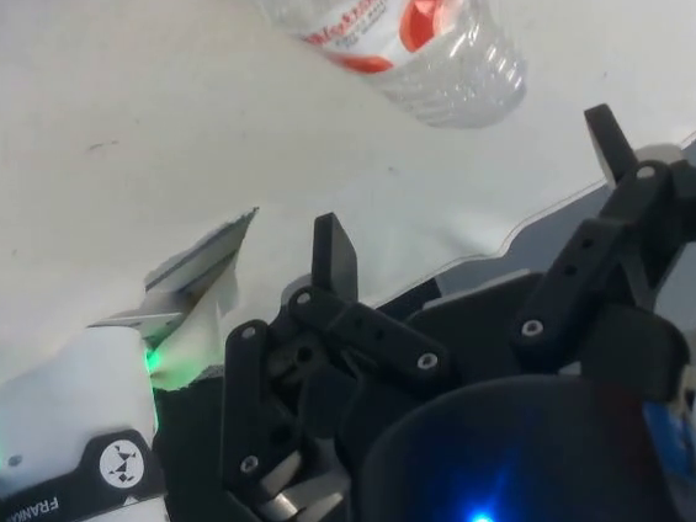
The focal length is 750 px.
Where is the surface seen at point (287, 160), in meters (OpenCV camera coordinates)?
(-0.038, -0.064, 0.479)

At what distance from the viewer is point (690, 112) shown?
2.188ft

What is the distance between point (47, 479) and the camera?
1.852ft

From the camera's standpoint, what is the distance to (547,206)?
80.4cm

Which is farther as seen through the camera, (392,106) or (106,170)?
(392,106)

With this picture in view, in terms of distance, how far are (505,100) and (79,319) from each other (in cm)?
36.1

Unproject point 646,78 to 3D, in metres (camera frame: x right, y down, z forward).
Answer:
(0.220, -0.135, 0.554)

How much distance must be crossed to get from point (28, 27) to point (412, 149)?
29.1 centimetres

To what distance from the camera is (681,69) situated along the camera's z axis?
563 millimetres

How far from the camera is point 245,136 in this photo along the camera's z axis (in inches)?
16.96

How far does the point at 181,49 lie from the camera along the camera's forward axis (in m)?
0.337

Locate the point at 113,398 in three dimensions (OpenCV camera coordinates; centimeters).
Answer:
(-18.6, 11.0, 60.3)

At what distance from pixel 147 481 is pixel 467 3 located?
1.523 feet

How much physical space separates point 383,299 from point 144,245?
1.557 ft

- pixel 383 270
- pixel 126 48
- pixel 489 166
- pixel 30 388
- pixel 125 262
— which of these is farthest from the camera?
pixel 383 270

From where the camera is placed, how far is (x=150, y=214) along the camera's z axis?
1.589 ft

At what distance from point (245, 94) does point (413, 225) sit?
1.118 ft

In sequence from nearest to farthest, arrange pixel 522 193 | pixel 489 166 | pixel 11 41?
1. pixel 11 41
2. pixel 489 166
3. pixel 522 193

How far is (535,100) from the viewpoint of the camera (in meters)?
0.523

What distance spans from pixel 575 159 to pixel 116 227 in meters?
0.414

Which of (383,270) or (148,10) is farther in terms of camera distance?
(383,270)

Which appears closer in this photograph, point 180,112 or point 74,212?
point 180,112

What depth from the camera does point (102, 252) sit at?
0.513 m
